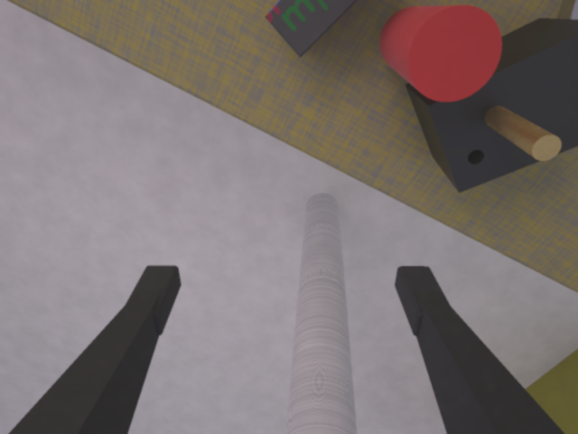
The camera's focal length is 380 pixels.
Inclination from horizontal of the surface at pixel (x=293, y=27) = 0 deg
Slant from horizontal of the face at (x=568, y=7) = 89 deg
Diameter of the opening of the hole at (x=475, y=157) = 0.6 centimetres
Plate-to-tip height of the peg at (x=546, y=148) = 3.9 centimetres
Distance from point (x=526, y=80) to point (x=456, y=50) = 4.3 centimetres
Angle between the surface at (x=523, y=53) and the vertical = 0 deg
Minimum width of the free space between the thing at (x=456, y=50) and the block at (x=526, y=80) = 0.4 centimetres
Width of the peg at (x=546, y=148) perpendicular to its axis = 0.8 centimetres
